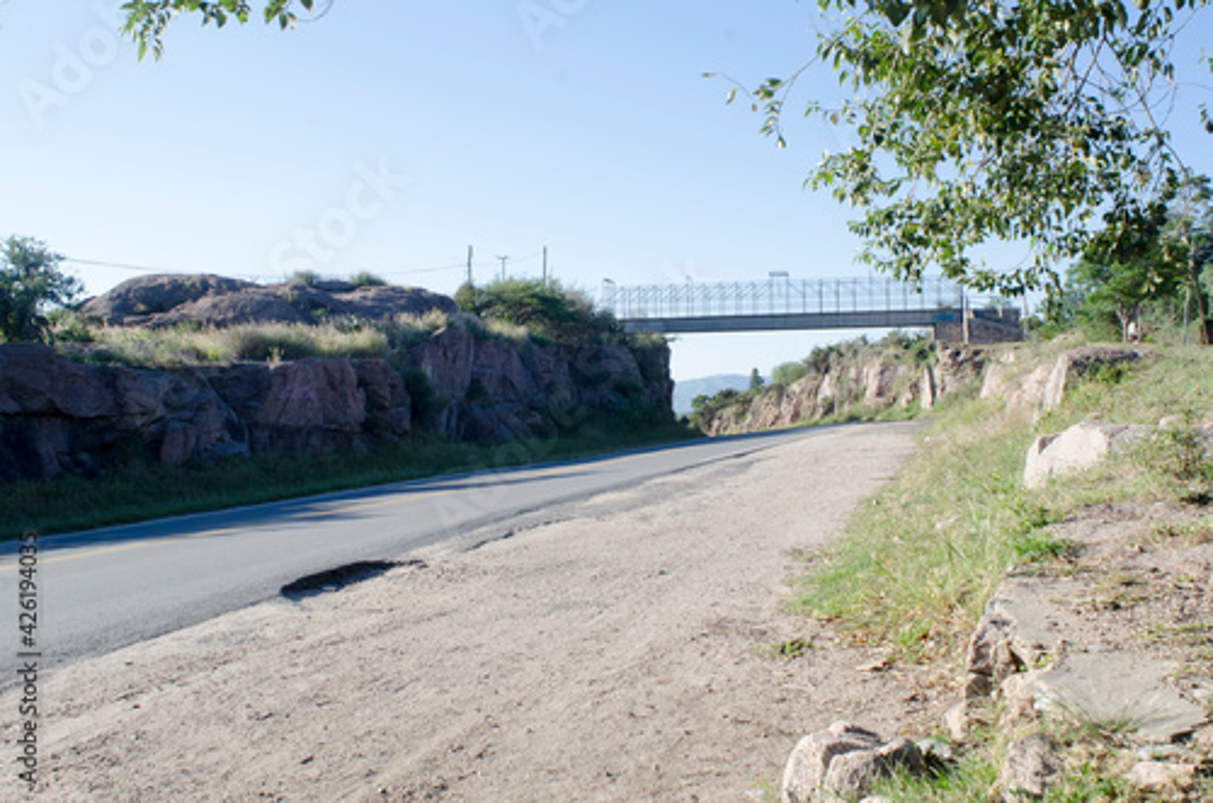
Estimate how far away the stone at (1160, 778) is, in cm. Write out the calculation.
Edges: (1124, 776), (1196, 776)
True span: about 21.4 cm
Span in pixels = 1196 - 1124 = 72 px
Focal length: about 920 px
Depth = focal length * true span / span in pixels = 920 * 21.4 / 72 = 273.4 cm
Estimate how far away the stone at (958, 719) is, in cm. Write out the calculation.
Edges: (956, 703), (961, 742)
True span: about 16.2 cm
Span in pixels = sqrt((961 - 956)^2 + (742 - 703)^2) = 39 px
Depth = focal length * true span / span in pixels = 920 * 16.2 / 39 = 382.2 cm
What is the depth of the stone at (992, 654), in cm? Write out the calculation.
Edges: (988, 615), (988, 692)
True span: about 34.4 cm
Span in pixels = 692 - 615 = 77 px
Depth = focal length * true span / span in pixels = 920 * 34.4 / 77 = 411.0 cm
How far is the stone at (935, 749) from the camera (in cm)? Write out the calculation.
Edges: (916, 745), (953, 752)
True span: about 14.5 cm
Span in pixels = sqrt((953 - 916)^2 + (752 - 745)^2) = 38 px
Depth = focal length * true span / span in pixels = 920 * 14.5 / 38 = 351.1 cm
